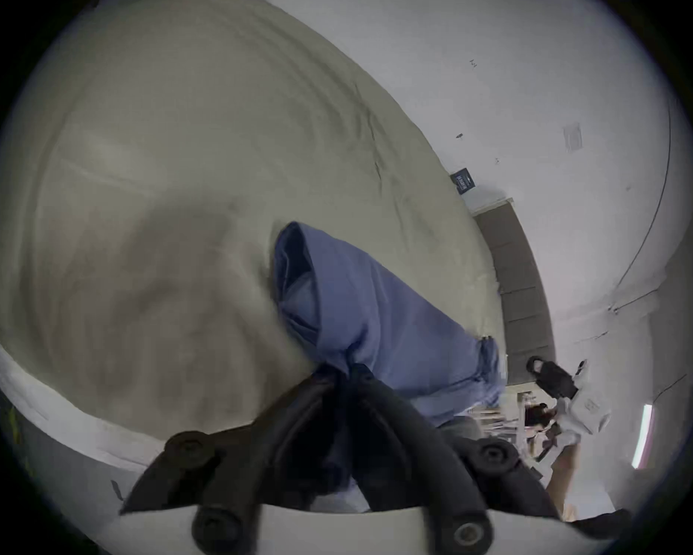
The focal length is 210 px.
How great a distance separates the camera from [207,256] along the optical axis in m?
0.08

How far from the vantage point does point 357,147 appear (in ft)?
0.72

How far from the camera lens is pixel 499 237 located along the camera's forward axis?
1.07m

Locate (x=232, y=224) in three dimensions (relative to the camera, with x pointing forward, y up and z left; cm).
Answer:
(9.6, 2.7, 5.8)

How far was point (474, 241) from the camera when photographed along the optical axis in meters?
0.77

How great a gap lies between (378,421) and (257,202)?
0.402 feet

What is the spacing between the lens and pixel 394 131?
379mm

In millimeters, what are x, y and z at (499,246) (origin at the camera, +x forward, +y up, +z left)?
(1053, 192, -930)

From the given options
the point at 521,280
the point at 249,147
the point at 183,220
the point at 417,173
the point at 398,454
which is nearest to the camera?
the point at 398,454

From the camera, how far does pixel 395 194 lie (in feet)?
0.84

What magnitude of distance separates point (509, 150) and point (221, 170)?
1.47m

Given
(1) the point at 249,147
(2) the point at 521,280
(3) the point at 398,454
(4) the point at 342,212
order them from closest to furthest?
(3) the point at 398,454, (1) the point at 249,147, (4) the point at 342,212, (2) the point at 521,280

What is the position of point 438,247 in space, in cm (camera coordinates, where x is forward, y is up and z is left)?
(33.1, 5.0, -15.4)

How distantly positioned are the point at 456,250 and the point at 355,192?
355 millimetres

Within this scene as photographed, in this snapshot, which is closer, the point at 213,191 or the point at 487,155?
the point at 213,191

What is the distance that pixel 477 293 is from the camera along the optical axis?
0.54m

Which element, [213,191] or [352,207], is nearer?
[213,191]

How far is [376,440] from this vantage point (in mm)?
62

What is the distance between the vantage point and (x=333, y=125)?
0.643ft

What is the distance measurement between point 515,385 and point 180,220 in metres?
1.21

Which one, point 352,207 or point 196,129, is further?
point 352,207

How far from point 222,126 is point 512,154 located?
148.3cm

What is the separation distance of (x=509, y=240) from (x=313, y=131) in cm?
133.1
